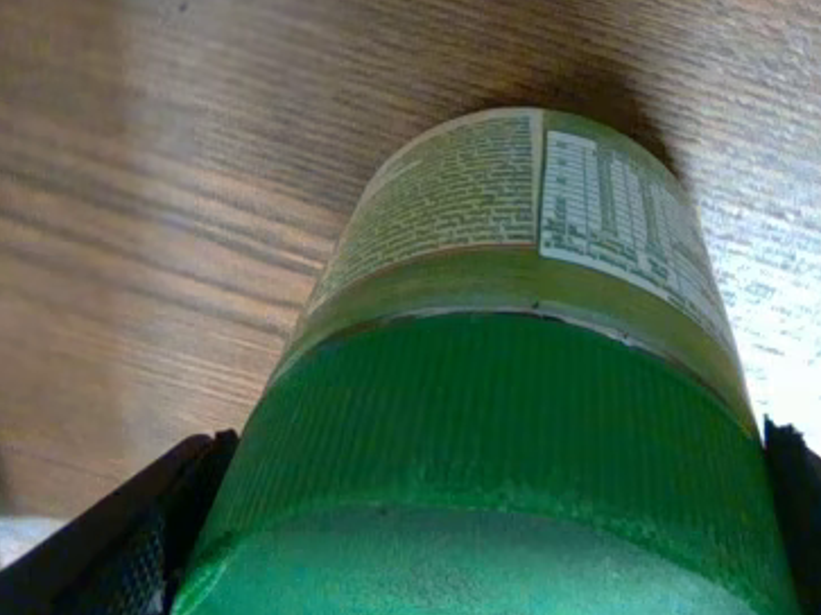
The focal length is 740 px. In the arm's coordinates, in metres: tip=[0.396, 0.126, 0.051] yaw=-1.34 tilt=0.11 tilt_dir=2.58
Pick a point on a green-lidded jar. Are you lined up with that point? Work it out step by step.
Green-lidded jar: at (496, 466)
Where the gripper would land: (503, 243)
Error right in the picture ≈ 0.003 m
Error up in the picture ≈ 0.028 m (measured in the arm's xy plane; from this camera angle, the point appears below the landing spot)
Picture right, in the arm's axes = (cos(yaw), sin(yaw)) = (cos(-1.34), sin(-1.34)) = (0.229, -0.973)
Picture up, in the arm's axes = (-sin(yaw), cos(yaw)) = (0.973, 0.229)
Move = error right * picture right + error up * picture up = 0.003 * (0.229, -0.973) + 0.028 * (0.973, 0.229) = (0.028, 0.003) m
Goal = tip + move = (0.396, 0.126) + (0.028, 0.003) = (0.424, 0.129) m
Length of the move = sqrt(0.028^2 + 0.003^2) = 0.028 m
Lined up (within 0.02 m)? 0.028 >= 0.02, so no
